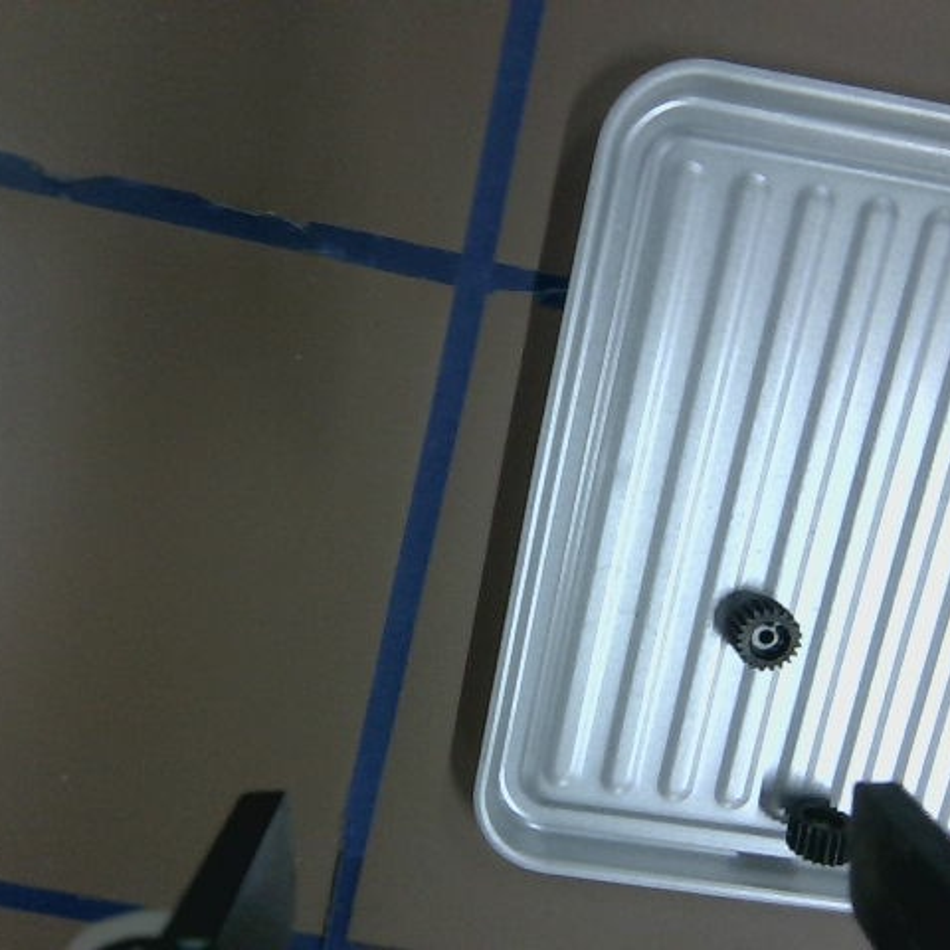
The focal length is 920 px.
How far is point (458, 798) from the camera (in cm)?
31.6
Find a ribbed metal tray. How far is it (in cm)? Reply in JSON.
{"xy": [838, 396], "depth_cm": 29.1}
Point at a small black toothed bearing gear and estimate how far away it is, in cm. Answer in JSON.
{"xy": [762, 632], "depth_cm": 30.3}
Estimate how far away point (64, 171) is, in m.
0.271
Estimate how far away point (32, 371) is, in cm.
28.3
